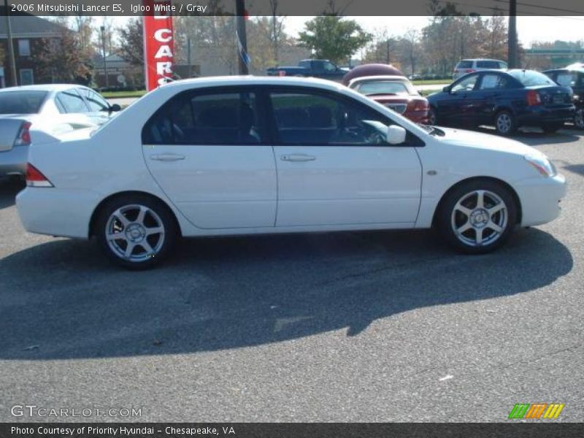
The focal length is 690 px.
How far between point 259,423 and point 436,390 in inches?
39.6

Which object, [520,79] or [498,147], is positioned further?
[520,79]

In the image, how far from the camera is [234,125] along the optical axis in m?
6.10

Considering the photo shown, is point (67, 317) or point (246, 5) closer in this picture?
point (67, 317)

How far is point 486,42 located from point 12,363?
153 ft

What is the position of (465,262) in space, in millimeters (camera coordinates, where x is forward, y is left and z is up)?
(6062, -1527, -383)

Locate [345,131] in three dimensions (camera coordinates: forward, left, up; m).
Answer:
(6.13, -0.48, 0.78)

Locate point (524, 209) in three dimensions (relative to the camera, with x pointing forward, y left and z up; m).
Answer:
(6.21, -2.10, 0.09)

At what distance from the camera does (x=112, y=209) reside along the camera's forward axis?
6.00 m

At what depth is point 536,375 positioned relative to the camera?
393 centimetres

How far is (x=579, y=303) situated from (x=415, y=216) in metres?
1.65

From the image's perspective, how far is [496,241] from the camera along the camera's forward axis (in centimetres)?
621

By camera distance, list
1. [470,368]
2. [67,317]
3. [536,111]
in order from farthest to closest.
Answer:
[536,111]
[67,317]
[470,368]

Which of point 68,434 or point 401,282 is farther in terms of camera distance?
point 401,282

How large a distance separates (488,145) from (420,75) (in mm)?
51533

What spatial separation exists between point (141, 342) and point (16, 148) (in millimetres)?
5887

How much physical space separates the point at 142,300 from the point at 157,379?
145cm

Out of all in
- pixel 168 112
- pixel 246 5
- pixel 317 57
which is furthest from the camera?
pixel 317 57

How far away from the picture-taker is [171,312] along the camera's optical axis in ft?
16.8

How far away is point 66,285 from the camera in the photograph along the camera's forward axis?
584cm

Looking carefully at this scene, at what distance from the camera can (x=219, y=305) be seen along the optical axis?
523cm

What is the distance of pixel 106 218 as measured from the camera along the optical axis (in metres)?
6.01

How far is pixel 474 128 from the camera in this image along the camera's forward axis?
57.0 feet
